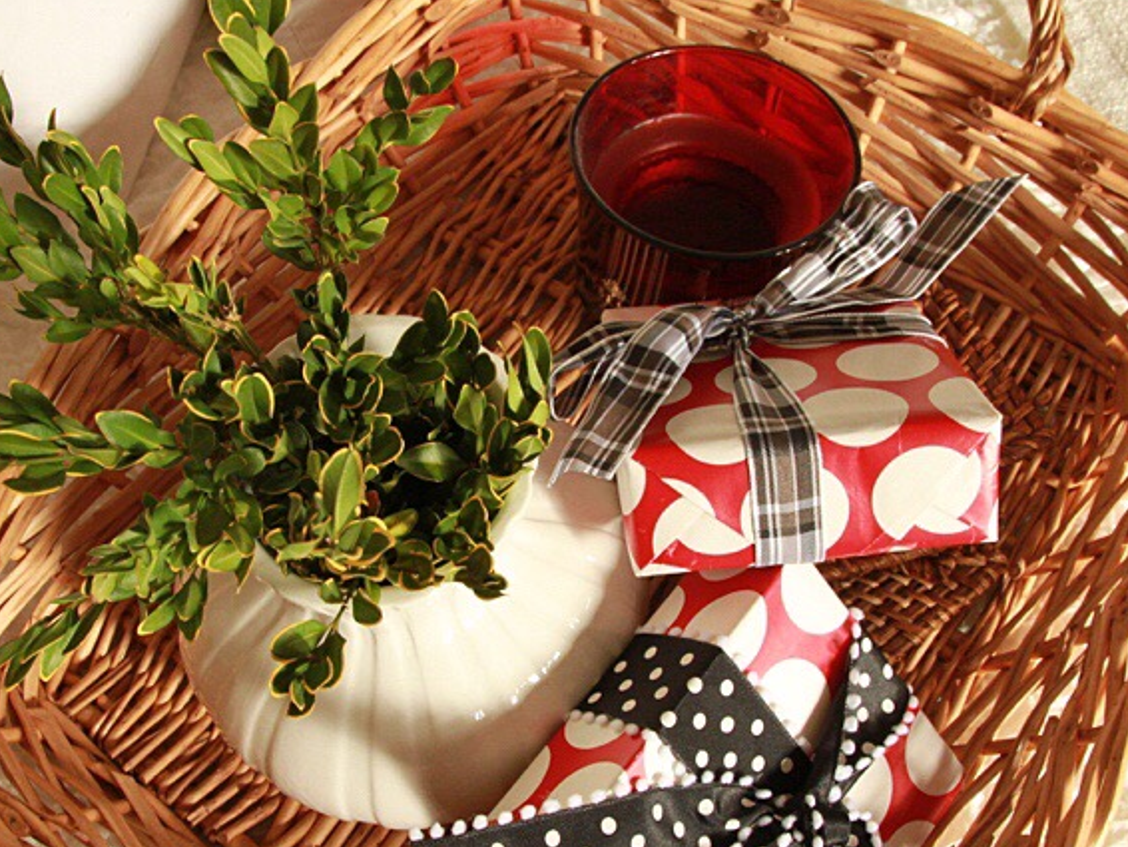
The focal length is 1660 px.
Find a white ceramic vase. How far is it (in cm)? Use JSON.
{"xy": [431, 664], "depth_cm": 38.3}
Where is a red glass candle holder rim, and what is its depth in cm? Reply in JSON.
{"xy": [708, 252], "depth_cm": 44.2}
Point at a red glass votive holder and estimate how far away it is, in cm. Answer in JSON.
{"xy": [706, 172], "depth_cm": 46.8}
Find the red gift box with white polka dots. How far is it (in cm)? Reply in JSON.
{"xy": [800, 696], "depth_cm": 41.4}
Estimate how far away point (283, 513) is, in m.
0.340
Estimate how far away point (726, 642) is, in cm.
40.3
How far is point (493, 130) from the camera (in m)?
0.528
